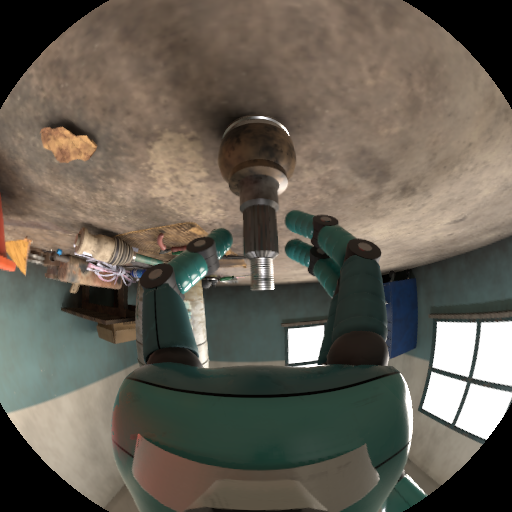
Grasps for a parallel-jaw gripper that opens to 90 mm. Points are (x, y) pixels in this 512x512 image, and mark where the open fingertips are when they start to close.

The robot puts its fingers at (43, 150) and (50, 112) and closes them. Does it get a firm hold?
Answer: Yes

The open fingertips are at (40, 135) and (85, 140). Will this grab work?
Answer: No

